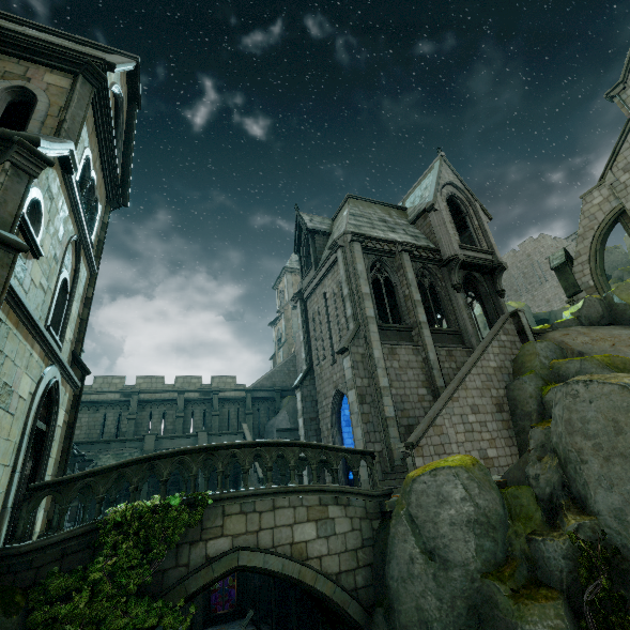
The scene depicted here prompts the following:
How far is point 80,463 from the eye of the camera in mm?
21293

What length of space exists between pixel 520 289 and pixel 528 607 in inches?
2074

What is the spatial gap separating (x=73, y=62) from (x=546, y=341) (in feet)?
67.7

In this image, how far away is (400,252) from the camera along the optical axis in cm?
1971

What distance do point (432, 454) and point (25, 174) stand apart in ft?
45.5

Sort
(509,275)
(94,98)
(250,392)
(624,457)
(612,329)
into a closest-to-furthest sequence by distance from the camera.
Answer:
(624,457) → (94,98) → (612,329) → (250,392) → (509,275)

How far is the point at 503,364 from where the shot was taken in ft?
52.0

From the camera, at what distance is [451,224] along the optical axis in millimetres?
22053

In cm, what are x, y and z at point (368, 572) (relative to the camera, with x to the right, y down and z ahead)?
(147, 697, 947)

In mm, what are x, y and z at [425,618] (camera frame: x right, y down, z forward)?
(2471, 6757, 7790)

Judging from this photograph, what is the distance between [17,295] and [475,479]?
35.4ft

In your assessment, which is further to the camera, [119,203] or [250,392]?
[250,392]

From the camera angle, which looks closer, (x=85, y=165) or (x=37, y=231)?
(x=37, y=231)

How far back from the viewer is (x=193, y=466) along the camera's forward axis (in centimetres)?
914

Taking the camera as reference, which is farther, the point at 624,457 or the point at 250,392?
the point at 250,392

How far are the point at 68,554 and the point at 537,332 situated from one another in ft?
64.5

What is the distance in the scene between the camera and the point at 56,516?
1007 cm

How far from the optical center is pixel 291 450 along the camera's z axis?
33.7ft

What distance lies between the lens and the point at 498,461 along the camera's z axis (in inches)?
525

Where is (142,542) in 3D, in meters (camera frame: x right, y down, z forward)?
(-3.78, 5.01, 7.80)

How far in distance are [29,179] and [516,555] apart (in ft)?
43.4

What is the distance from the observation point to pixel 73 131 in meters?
9.71

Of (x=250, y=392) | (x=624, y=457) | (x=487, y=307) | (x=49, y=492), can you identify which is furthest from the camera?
(x=250, y=392)
